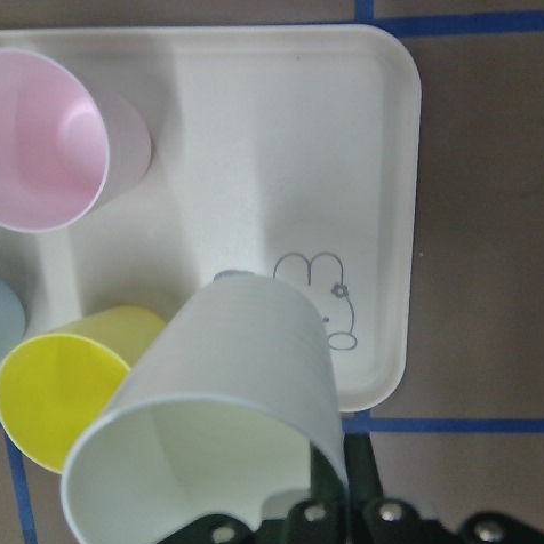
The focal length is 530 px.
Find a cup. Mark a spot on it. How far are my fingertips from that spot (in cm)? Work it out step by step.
Where the fingertips would meet: at (346, 466), depth ≈ 16.0 cm
Cup: at (57, 380), depth ≈ 29.3 cm
Ahead = object depth - fingertip depth = 29.3 - 16.0 = 13.3 cm
Right of the fingertips ≈ -14.9 cm
Down from the fingertips ≈ 0.0 cm
Straight-line distance = sqrt(ahead^2 + right^2 + down^2) = sqrt(13.3^2 + (-14.9)^2 + 0.0^2) = 20.0 cm
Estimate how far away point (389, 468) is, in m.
0.352
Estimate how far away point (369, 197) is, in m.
0.306
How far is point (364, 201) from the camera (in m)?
0.307
